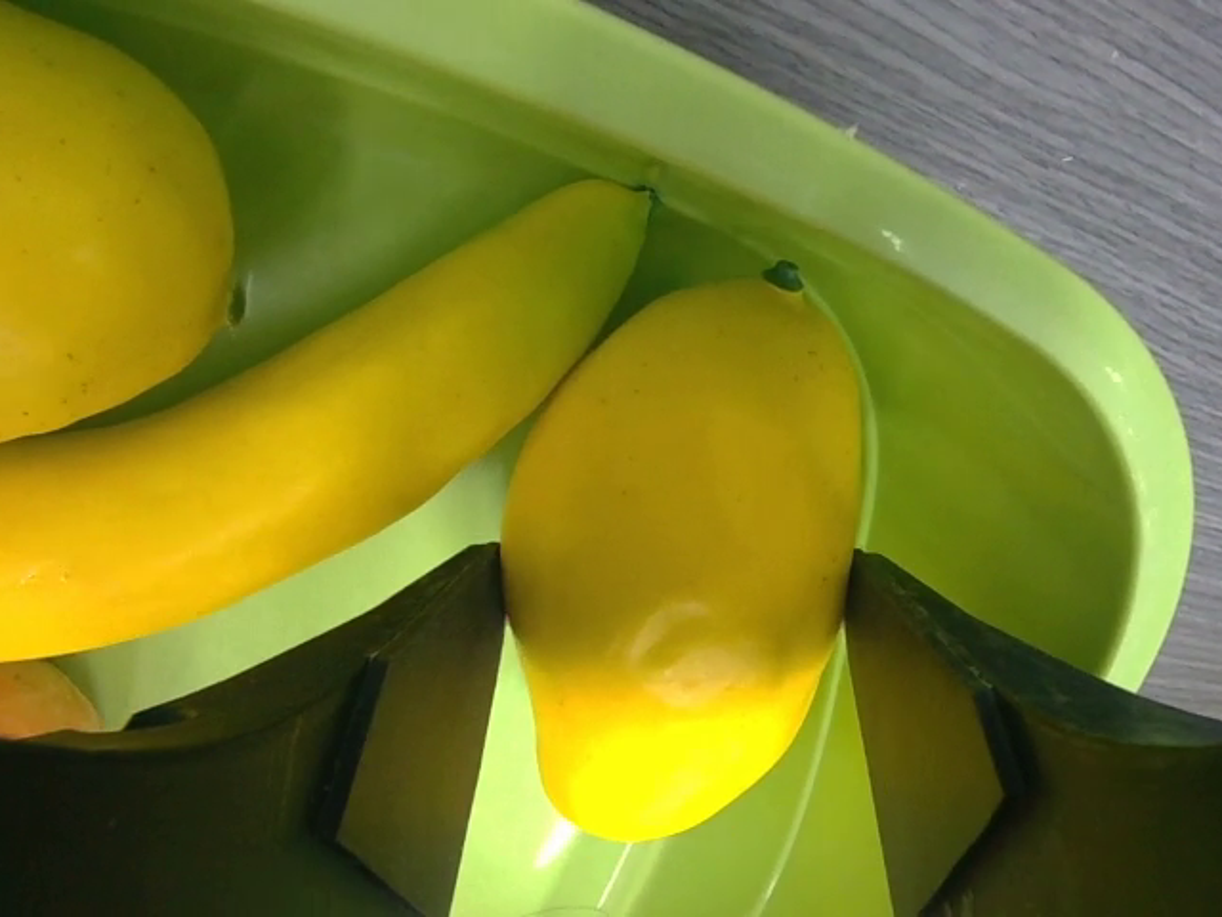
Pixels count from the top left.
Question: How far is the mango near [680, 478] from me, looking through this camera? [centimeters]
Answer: 11.5 centimeters

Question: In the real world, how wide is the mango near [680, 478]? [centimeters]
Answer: 5.5 centimeters

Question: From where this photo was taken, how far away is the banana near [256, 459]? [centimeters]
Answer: 12.2 centimeters

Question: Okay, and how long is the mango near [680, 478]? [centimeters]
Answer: 8.6 centimeters

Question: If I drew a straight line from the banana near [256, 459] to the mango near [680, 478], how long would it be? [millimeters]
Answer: 64 millimeters

